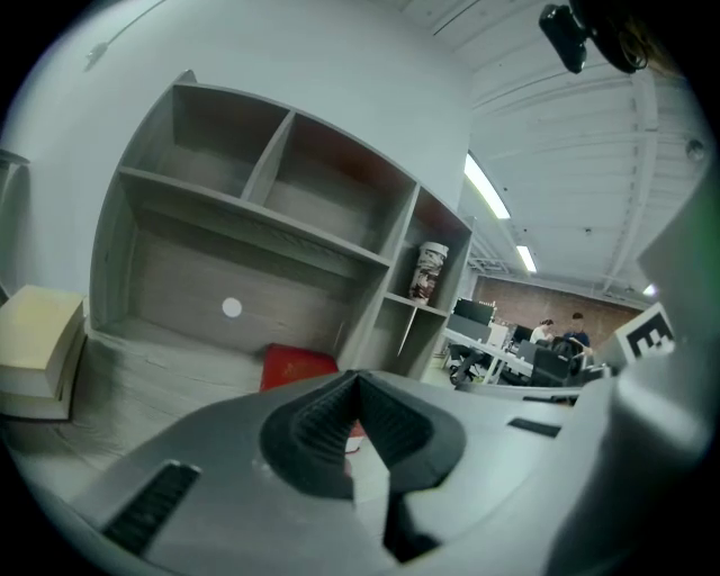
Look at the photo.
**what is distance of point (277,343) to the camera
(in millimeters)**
406 mm from the camera.

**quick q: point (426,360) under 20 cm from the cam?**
no

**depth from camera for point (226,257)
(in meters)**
The depth is 0.333 m.

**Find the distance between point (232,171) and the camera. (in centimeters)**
It's 28.8 cm away.

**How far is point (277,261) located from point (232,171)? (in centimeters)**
Approximately 24.1 cm.

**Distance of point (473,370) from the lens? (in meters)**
Estimated at 2.636 m.

